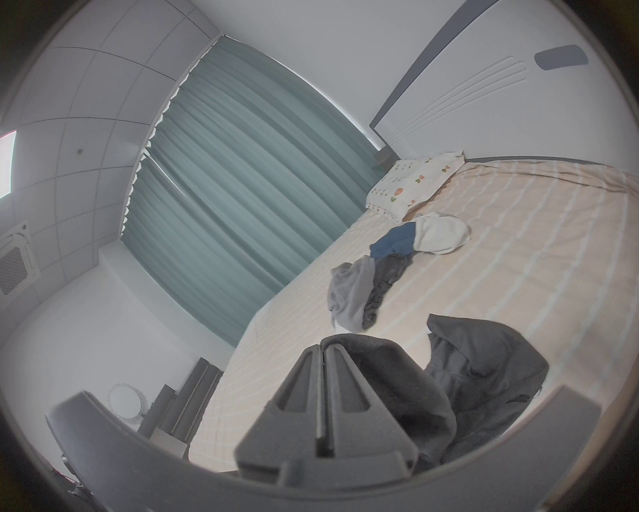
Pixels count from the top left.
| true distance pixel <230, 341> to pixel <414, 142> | 11 ft |
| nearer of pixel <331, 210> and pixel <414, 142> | Pixel <414, 142> |
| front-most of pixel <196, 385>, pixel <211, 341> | Pixel <196, 385> |
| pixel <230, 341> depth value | 8 ft |
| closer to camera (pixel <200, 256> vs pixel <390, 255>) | Pixel <390, 255> |
